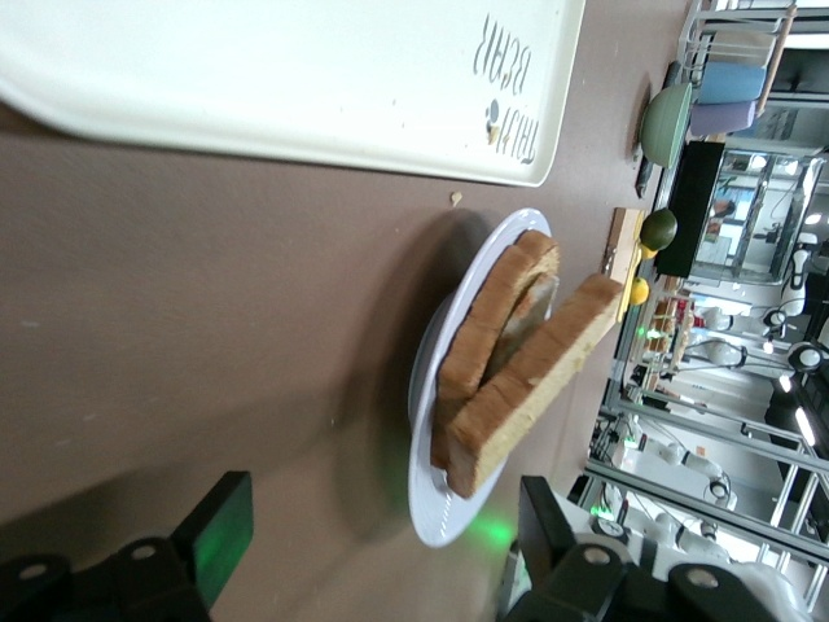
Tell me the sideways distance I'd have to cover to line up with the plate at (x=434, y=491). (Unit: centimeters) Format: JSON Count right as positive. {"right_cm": 1.9}
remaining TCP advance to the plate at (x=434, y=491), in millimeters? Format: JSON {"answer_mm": 121}
